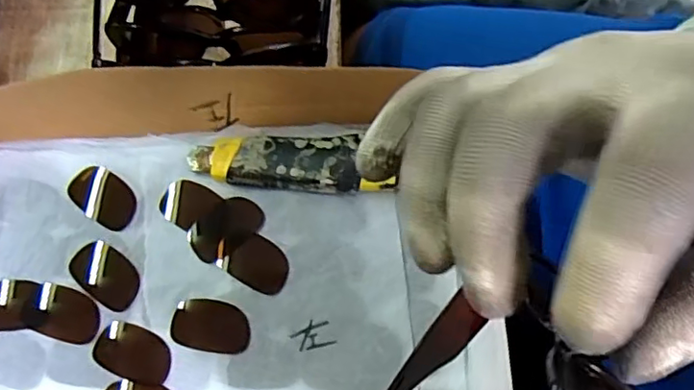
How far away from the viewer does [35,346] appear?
38.2 centimetres

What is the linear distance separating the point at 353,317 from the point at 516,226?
9.72 inches

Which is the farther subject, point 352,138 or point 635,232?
point 352,138

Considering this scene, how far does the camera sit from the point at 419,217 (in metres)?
0.170

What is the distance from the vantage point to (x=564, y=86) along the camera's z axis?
0.502ft

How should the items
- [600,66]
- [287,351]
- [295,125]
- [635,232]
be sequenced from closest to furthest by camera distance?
[635,232], [600,66], [287,351], [295,125]

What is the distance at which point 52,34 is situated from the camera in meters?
0.467

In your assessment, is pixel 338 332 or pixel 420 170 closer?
pixel 420 170

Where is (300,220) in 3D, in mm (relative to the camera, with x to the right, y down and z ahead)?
(-31, 17, 400)

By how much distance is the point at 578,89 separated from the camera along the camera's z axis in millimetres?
152

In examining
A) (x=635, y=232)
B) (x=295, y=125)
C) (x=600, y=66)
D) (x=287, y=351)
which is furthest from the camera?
(x=295, y=125)

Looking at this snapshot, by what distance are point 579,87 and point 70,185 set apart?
1.180ft

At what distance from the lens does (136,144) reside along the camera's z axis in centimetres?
42.0

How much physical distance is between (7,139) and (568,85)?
15.30 inches

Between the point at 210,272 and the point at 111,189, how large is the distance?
9.2cm

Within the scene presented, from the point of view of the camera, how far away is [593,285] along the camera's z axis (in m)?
0.134

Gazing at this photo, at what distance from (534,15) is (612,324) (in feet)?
1.270

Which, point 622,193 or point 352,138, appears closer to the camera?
point 622,193

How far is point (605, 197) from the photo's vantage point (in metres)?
0.133

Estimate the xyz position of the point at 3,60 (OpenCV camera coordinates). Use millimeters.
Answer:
(-264, -104, 461)

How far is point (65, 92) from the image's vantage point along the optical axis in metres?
0.382

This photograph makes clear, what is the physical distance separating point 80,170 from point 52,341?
0.377ft

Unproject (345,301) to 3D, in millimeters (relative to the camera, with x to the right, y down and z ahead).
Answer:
(-1, 68, 385)
